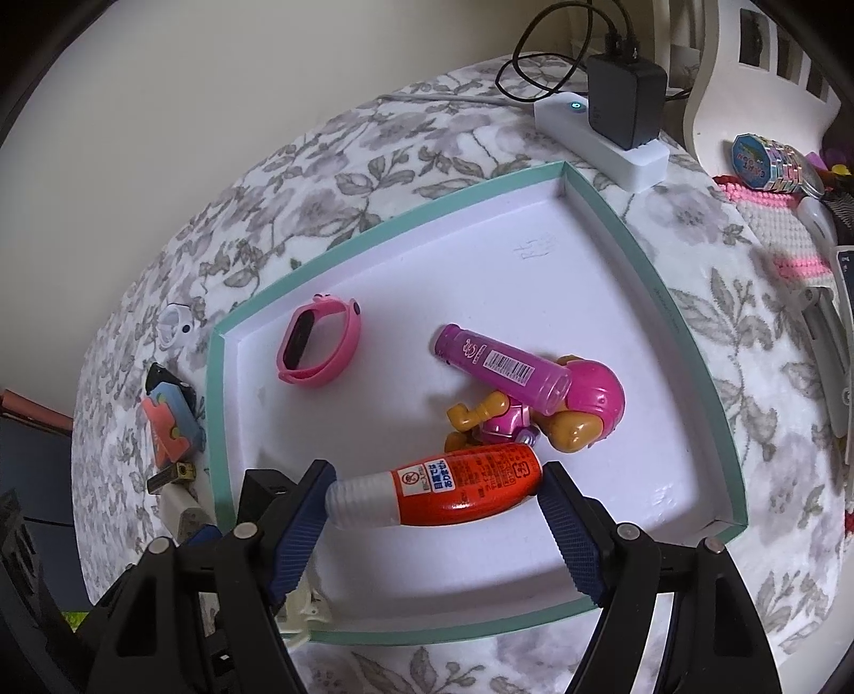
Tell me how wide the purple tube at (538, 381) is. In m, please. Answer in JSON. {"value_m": 0.019}
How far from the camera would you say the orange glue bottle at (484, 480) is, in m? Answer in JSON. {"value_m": 0.107}
